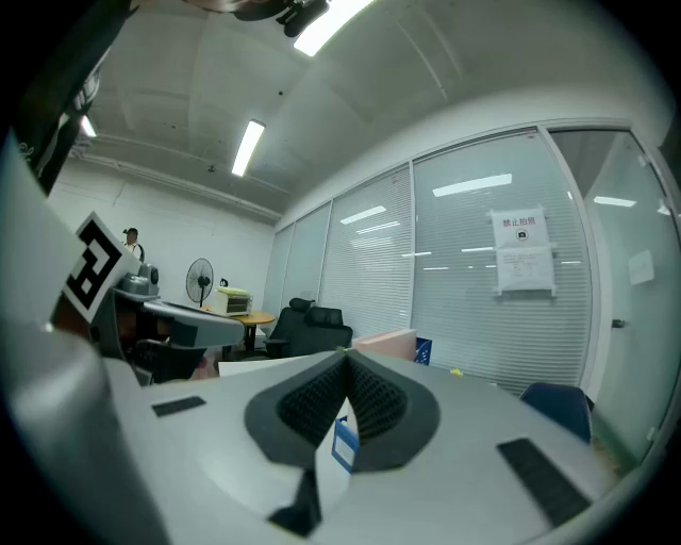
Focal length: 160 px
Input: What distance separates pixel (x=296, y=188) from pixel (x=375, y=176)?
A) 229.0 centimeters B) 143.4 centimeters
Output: A
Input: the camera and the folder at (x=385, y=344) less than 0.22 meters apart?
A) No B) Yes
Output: A
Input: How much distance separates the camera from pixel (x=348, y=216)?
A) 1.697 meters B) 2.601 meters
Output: A
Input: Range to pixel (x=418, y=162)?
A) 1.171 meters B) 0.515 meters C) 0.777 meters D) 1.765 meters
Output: A
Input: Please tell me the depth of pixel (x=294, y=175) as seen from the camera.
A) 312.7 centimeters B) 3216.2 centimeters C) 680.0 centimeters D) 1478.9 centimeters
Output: A
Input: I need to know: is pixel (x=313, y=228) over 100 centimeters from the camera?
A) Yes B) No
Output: A
